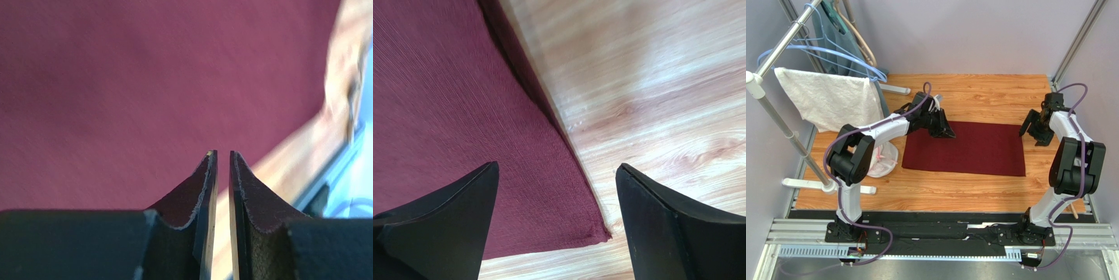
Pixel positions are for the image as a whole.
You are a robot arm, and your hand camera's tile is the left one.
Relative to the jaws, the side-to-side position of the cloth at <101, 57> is 7 cm to the left.
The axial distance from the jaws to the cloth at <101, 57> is 6 cm.
